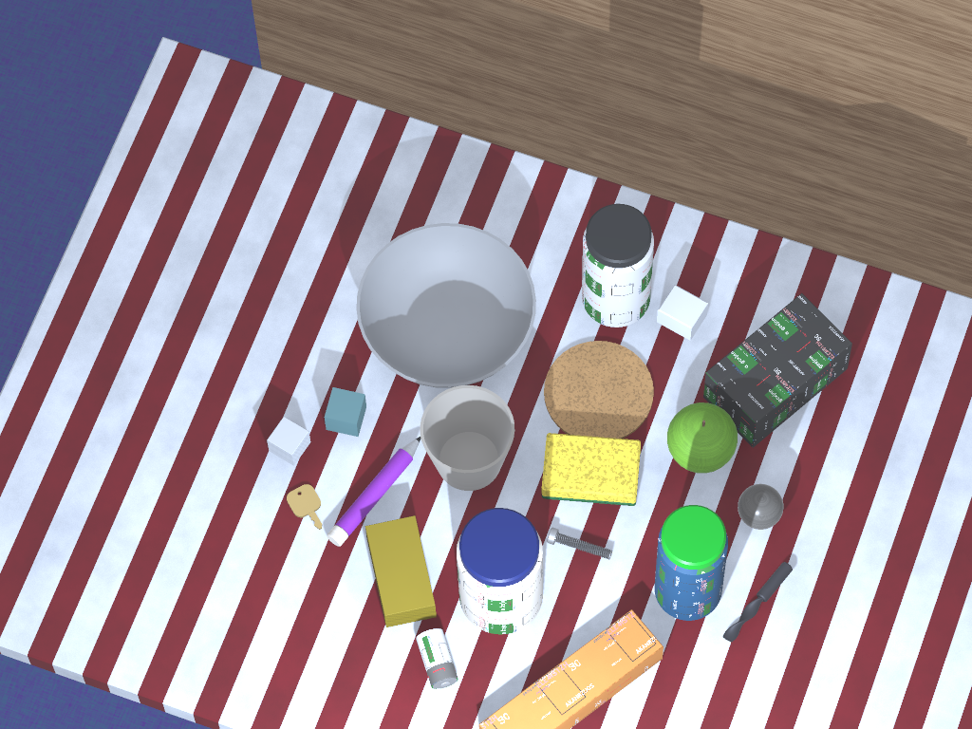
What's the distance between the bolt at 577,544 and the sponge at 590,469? Around 0.07 m.
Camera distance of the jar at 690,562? The camera is 3.24 m from the jar at 690,562.
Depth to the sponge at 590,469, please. It's roughly 3.41 m from the lens.
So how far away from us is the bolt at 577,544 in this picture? 3.39 m or so.
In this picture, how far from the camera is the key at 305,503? Its depth is about 3.42 m.
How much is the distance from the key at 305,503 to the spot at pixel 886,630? About 0.56 m, straight-line.
